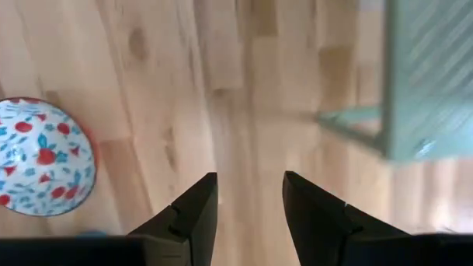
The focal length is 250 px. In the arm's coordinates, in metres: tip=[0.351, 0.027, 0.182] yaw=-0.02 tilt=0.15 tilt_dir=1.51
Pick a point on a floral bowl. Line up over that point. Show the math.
Floral bowl: pixel (29, 166)
Going straight down, the gripper lands at: (237, 121)
Error right in the image ≈ -0.234 m
Error up in the image ≈ -0.048 m
Image right, in the arm's axes = (cos(yaw), sin(yaw)) = (cos(-0.02), sin(-0.02)) = (1.000, -0.020)
Image up, in the arm's axes = (-sin(yaw), cos(yaw)) = (0.020, 1.000)
Move = error right × image right + error up × image up = -0.234 × (1.000, -0.020) + (-0.048) × (0.020, 1.000) = (-0.235, -0.043) m
Goal = tip + move = (0.351, 0.027) + (-0.235, -0.043) = (0.116, -0.016) m
Length of the move = √((-0.235)² + (-0.043)²) = 0.239 m
Already lined up (within 0.02 m)? 0.239 ≥ 0.02, so no
